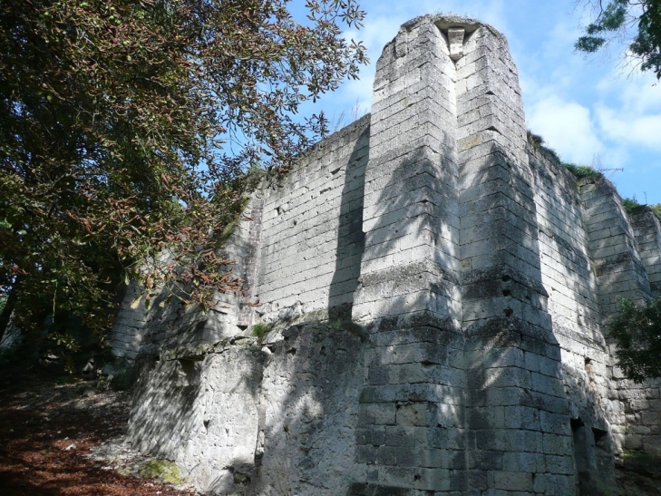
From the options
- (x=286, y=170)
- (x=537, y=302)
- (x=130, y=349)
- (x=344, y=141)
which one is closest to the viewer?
(x=537, y=302)

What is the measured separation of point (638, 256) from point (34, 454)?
12111 millimetres

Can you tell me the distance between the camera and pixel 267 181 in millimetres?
11892

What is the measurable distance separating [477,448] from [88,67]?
5621 millimetres

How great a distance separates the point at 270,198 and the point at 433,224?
606 centimetres

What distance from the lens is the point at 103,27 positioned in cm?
499

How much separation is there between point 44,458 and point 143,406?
1658 mm

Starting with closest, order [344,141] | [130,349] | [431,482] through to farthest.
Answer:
1. [431,482]
2. [344,141]
3. [130,349]

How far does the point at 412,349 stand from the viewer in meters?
5.74

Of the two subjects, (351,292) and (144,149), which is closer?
(144,149)

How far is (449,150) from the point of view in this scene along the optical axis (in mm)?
7053

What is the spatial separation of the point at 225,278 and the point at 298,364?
1.39 metres

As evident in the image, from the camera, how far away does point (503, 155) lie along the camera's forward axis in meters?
6.77

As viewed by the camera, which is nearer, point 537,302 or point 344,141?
point 537,302

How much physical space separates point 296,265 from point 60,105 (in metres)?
5.14

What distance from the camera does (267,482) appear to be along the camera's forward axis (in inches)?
239

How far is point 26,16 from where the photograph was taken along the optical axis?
16.9 feet

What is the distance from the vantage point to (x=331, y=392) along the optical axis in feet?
19.7

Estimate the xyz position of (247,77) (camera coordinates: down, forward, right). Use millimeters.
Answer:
(-2265, 6755, -1109)

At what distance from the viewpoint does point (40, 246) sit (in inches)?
222

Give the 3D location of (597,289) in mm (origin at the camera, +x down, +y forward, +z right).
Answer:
(846, 10308, 5407)

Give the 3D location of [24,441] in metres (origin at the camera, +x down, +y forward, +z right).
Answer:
(3.31, 8.73, -5.26)

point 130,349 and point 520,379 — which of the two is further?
point 130,349
